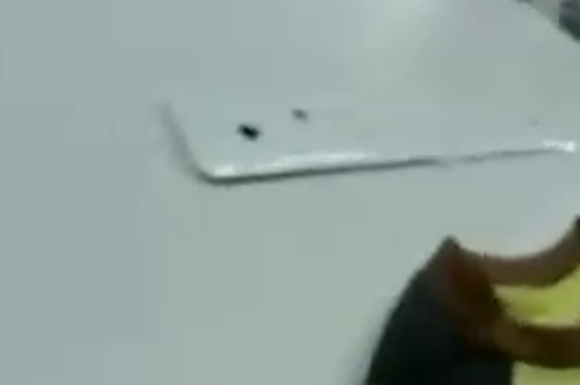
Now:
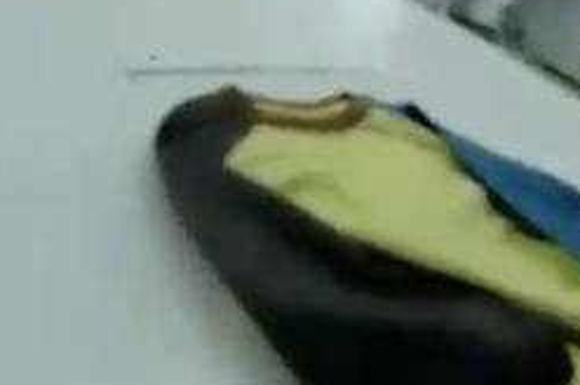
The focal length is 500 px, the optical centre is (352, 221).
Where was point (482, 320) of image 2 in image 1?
out of view
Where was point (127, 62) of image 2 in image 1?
[196, 135]
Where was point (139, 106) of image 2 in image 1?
[249, 307]
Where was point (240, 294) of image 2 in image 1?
out of view
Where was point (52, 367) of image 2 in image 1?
out of view
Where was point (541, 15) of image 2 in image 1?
out of view
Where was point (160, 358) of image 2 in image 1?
out of view
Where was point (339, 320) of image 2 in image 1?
out of view
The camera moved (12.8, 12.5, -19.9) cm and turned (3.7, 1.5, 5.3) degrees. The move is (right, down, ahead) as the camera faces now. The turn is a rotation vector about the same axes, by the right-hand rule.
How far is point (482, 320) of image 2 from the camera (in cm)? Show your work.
Same point in image 1: out of view, so can't triangulate
Depth by eye ≈ 21.2 cm
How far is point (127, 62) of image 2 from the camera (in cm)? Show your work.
Same point in image 1: (196, 135)
Lens distortion: too large to triangulate
Depth by eye ≈ 39.8 cm
